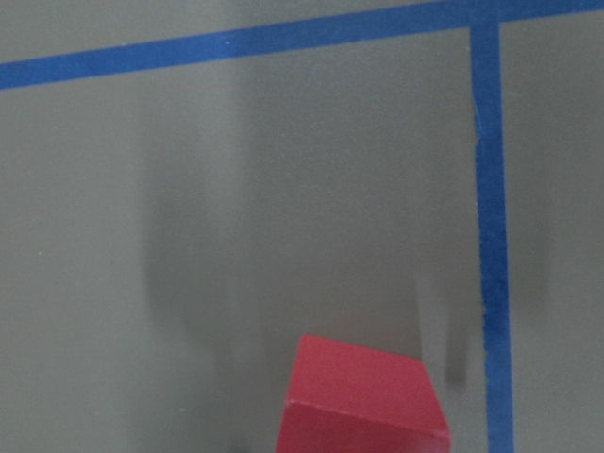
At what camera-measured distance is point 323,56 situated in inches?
6.37

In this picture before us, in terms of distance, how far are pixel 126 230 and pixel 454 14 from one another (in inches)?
5.91

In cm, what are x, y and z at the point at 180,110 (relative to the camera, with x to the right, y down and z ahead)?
(-4.7, -4.4, 17.0)

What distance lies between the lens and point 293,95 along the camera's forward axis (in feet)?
0.540

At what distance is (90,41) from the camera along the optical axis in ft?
0.556

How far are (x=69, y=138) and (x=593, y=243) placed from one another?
207 mm

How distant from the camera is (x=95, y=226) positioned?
0.180 meters

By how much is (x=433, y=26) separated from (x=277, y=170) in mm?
77

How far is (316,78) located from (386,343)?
0.107 metres

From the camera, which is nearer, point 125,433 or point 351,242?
point 351,242

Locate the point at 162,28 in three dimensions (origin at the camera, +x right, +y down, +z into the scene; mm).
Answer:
(-53, -75, 166)

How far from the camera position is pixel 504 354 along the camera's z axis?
0.559 ft

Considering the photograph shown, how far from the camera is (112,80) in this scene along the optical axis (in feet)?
0.560

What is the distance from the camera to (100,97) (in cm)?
17.2

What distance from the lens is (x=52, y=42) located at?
0.561ft

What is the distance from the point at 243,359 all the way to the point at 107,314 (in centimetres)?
6.1

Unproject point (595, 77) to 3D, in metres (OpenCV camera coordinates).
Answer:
(0.104, -0.052, 0.153)

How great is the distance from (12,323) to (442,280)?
18.4cm

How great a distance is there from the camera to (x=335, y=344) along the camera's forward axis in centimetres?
17.0
